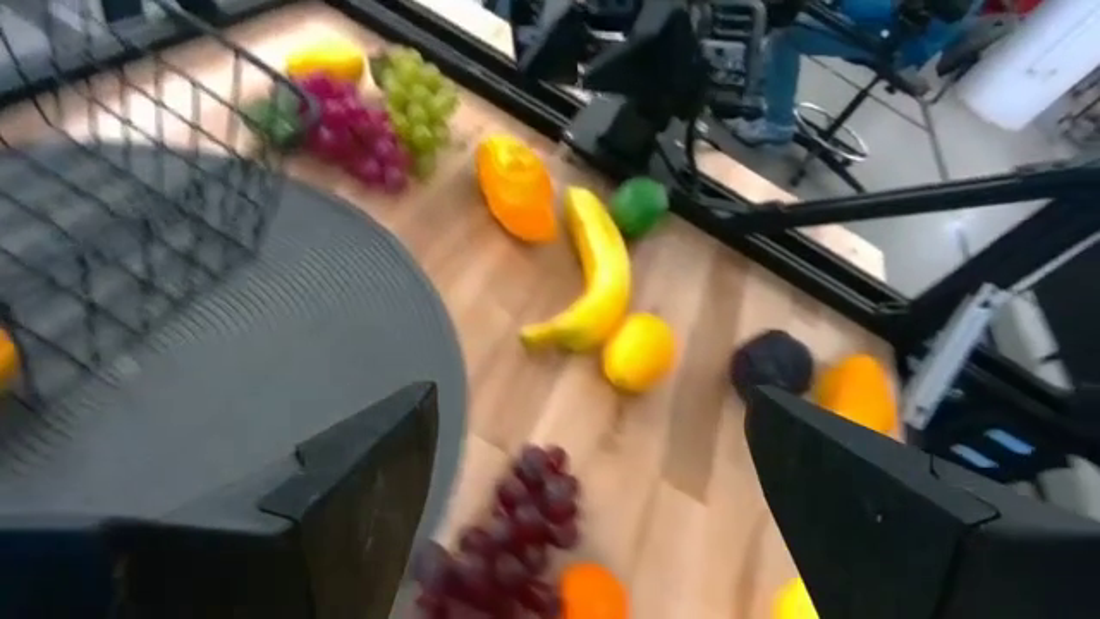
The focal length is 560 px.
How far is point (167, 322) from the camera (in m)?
0.320
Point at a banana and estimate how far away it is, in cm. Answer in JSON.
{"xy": [574, 332], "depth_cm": 40.7}
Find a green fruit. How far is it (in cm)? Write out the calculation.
Position in the image: (640, 200)
Edge pixels: (620, 187), (658, 225)
Size in pixels = √((658 − 620)² + (225 − 187)²) = 54 px
Physical size ≈ 4.9 cm
Distance = focal length × physical size / size in pixels = 560 × 4.9 / 54 = 50.8 cm
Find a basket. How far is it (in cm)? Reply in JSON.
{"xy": [131, 229], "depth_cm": 34.6}
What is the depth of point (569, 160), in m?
0.572
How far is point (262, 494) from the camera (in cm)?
6.3
